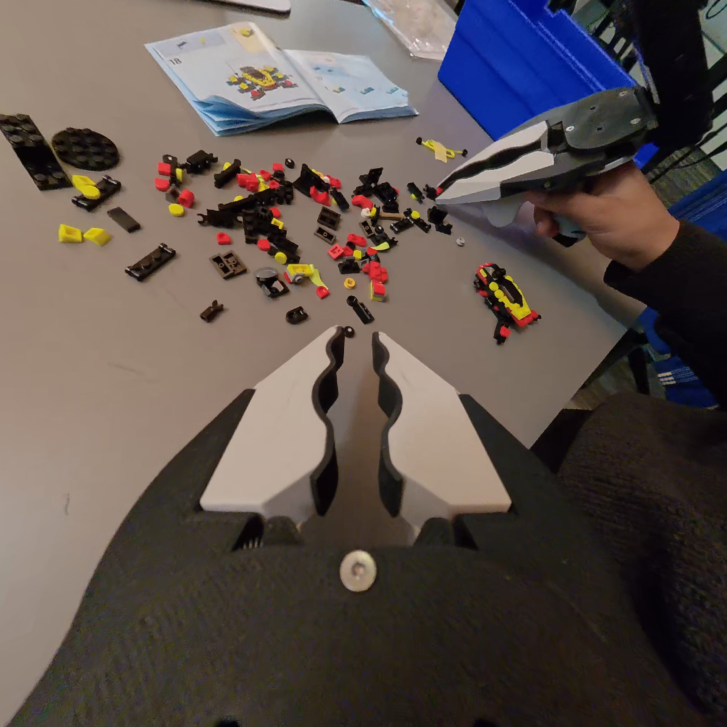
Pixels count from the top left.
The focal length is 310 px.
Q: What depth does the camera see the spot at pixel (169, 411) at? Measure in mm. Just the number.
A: 154
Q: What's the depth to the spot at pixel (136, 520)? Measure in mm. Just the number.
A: 61
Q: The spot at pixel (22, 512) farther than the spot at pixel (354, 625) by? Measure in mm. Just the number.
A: 76
